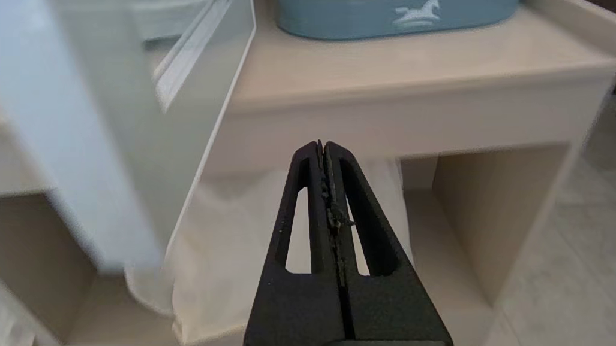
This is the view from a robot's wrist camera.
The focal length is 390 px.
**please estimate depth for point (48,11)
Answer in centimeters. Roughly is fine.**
12 centimeters

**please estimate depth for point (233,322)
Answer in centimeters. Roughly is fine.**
71 centimeters

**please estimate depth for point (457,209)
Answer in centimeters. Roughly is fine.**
84 centimeters

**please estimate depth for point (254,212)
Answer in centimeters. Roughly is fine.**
64 centimeters

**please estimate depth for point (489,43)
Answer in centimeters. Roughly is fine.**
46 centimeters

